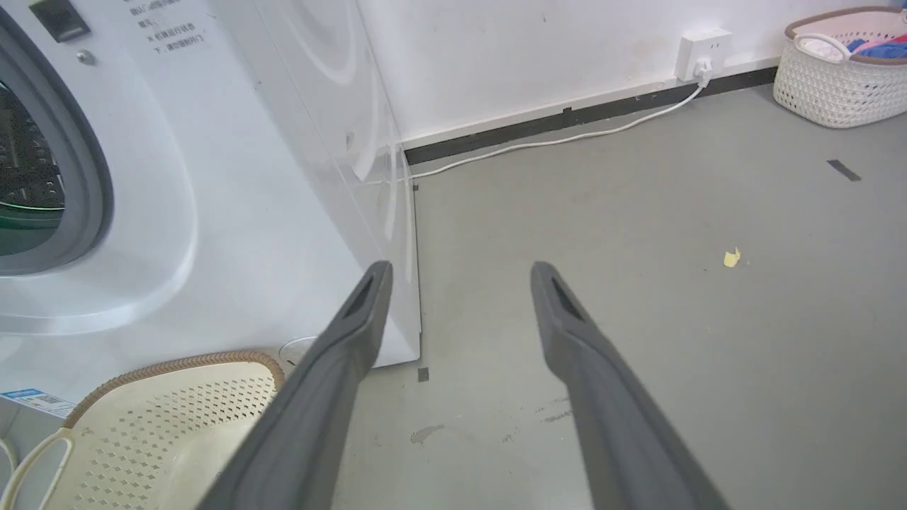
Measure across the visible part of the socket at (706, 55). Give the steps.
Real size ≈ 11.2 cm
Opposite edges: (677, 55), (728, 55)
Size in pixels = 728 − 677 = 51 px
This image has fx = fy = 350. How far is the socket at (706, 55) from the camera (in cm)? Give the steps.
Distance from the camera = focal length × real size ÷ size in pixels = 350 × 11.2 ÷ 51 = 76.9 cm
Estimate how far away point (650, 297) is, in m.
0.522
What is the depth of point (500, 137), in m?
0.830
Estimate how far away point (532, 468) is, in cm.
40.6
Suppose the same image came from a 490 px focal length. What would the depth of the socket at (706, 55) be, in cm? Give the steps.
Distance from the camera = focal length × real size ÷ size in pixels = 490 × 11.2 ÷ 51 = 107.6 cm
